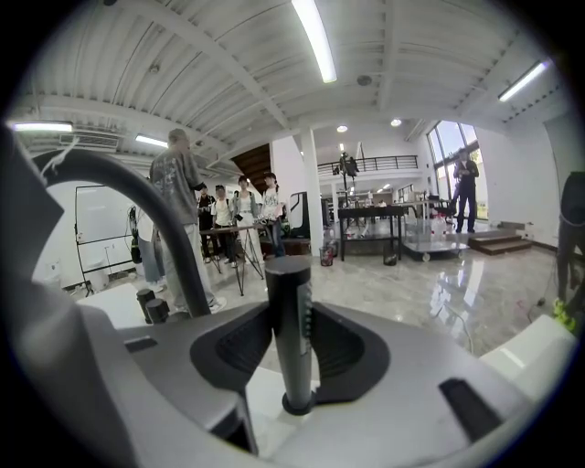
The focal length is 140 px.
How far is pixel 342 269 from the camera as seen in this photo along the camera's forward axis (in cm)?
194.8

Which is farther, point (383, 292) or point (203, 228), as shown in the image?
point (203, 228)

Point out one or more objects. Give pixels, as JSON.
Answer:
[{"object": "holder", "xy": [294, 404]}, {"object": "spout", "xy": [146, 201]}]

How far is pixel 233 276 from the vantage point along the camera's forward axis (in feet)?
6.704

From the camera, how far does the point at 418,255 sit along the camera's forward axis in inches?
70.79

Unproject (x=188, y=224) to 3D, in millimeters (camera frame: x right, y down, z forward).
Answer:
(-837, -62, 976)

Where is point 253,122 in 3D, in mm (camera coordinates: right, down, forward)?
(-804, -2387, 2458)

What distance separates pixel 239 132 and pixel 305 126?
5.197 feet

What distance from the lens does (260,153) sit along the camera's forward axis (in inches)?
142.34

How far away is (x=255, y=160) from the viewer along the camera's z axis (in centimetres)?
384.8

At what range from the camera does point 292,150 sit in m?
4.170

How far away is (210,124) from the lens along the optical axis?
7.319ft

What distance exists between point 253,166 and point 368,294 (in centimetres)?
440.0

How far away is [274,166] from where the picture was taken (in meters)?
3.034

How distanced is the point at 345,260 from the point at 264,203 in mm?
1729

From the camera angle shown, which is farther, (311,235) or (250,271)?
(311,235)

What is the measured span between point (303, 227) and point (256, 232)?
3.772 feet

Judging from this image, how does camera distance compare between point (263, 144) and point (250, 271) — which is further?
point (263, 144)
